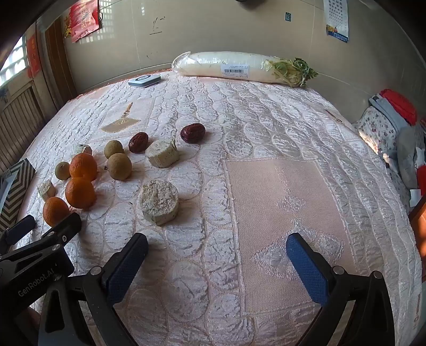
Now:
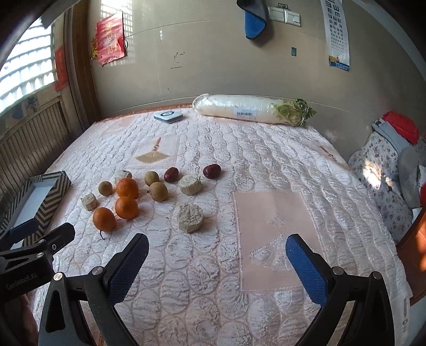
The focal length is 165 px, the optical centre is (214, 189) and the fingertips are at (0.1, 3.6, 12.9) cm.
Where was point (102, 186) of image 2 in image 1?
[59, 168]
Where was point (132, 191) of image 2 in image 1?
[89, 170]
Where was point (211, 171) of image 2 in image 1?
[192, 132]
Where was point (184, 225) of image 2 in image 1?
[150, 216]
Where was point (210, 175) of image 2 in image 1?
[190, 138]
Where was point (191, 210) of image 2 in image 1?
[159, 191]
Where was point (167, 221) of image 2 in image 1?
[130, 208]
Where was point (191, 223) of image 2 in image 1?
[160, 212]
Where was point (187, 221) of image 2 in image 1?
[153, 210]
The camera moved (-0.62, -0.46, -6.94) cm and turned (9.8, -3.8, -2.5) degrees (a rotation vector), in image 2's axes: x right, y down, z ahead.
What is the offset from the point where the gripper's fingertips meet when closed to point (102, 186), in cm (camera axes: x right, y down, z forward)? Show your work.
Same point in image 1: (59, 168)
Lens distortion: too large to triangulate
Depth ≈ 22.1 cm
Right of the camera ≈ -17.9 cm
Down from the camera ≈ -0.5 cm
From the fingertips = (right, down, depth) - fingertips = (-17.9, -0.5, 22.1) - (0.1, 3.6, 12.9) = (-18.0, -4.1, 9.2) cm
Would closing now pinch that exact spot? no
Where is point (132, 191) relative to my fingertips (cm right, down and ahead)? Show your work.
Same point in image 1: (89, 170)
Lens distortion: too large to triangulate
Depth ≈ 21.2 cm
Right of the camera ≈ -11.4 cm
Down from the camera ≈ 0.3 cm
From the fingertips = (right, down, depth) - fingertips = (-11.4, 0.3, 21.2) - (0.1, 3.6, 12.9) = (-11.5, -3.3, 8.3) cm
Would closing now pinch that exact spot? no
